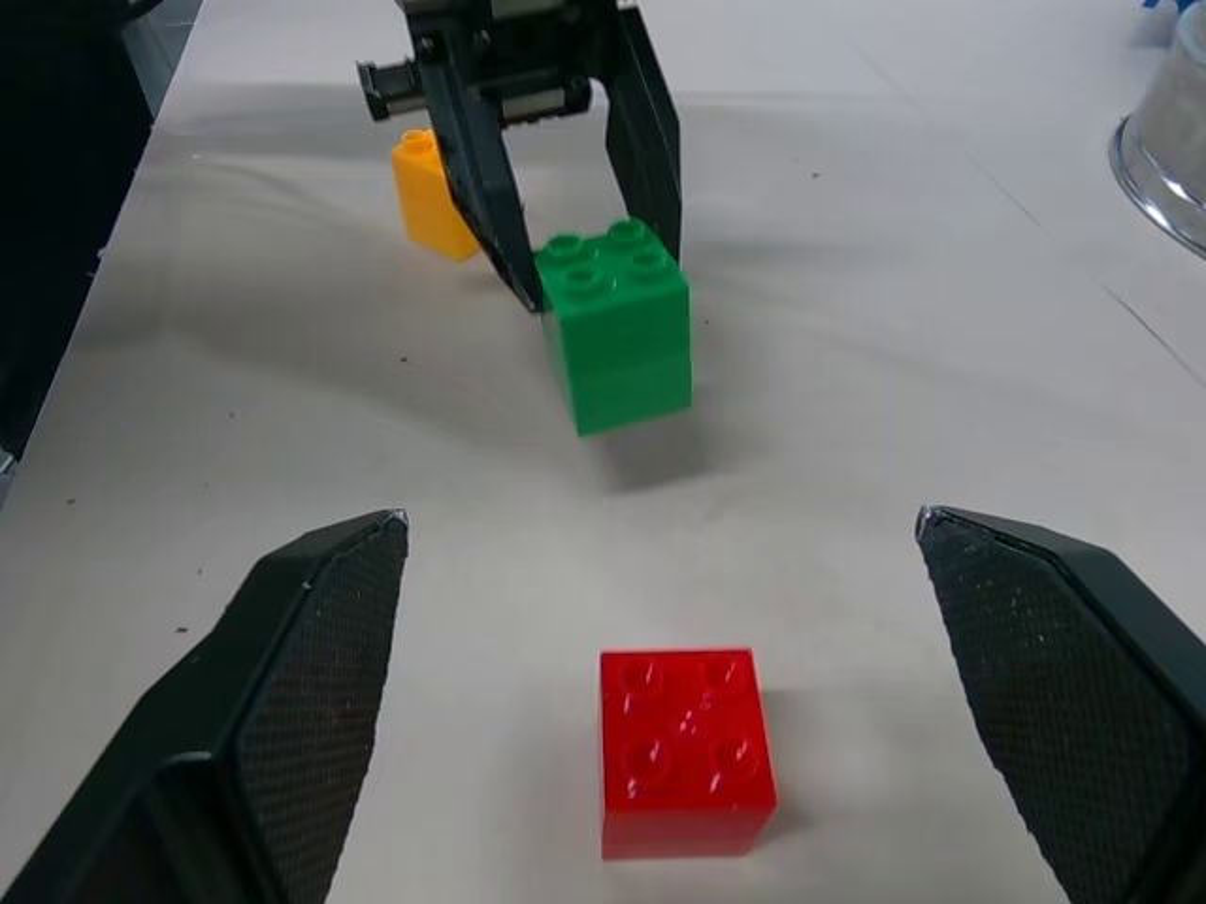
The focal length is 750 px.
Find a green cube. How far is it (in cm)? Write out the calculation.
Pixel: (617, 292)
Endpoints: (599, 236), (641, 419)
Size in pixels = √((641 - 599)² + (419 - 236)²) = 188 px
Real size ≈ 4.6 cm
Distance from the camera = focal length · real size / size in pixels = 750 · 4.6 / 188 = 18.4 cm
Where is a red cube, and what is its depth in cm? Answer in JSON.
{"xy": [688, 780], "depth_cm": 12.7}
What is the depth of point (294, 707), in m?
0.066
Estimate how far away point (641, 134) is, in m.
0.199
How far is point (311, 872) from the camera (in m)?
0.069
